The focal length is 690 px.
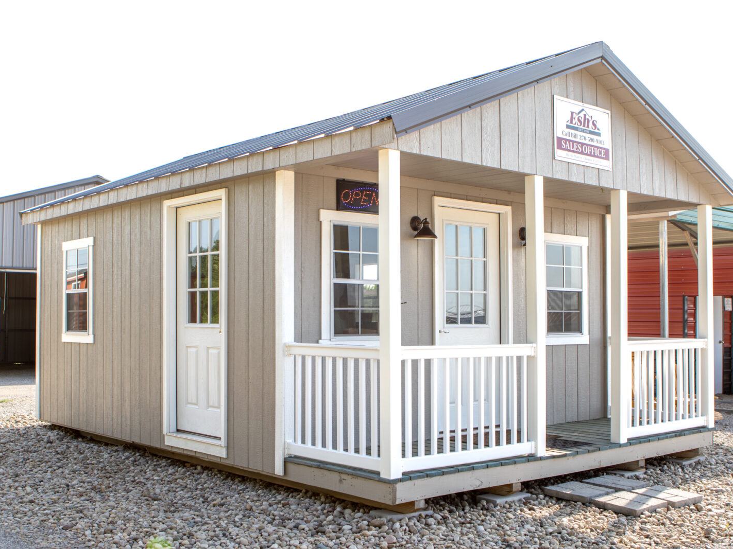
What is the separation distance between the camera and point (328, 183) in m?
5.65

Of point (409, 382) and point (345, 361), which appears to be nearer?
point (409, 382)

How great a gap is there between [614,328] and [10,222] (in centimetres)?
1373

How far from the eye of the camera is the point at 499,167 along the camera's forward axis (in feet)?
16.5

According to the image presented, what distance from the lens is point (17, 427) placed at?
8.74 m

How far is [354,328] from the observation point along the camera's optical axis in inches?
227

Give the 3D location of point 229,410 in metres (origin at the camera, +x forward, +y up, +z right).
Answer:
(5.67, -1.12, -1.12)

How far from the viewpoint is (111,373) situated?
285 inches

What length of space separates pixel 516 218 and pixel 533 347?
6.66 ft

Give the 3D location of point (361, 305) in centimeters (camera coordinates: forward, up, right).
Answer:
(581, -26, -4)

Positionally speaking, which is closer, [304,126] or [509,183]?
[509,183]

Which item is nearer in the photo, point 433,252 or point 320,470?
point 320,470

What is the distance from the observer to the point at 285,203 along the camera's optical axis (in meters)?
5.21

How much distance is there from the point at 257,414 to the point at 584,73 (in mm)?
3910

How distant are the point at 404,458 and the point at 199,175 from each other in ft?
9.50

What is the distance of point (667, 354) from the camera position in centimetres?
635

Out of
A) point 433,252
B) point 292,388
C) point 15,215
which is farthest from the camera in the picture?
point 15,215

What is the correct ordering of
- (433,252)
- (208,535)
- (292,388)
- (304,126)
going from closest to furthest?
(208,535) → (292,388) → (433,252) → (304,126)

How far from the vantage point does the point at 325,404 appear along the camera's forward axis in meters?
5.16

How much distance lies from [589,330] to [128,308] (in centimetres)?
492

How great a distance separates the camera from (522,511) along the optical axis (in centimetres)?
492

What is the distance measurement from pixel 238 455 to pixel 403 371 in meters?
1.51

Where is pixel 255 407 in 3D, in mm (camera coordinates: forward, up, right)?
(5400, -1035, -863)
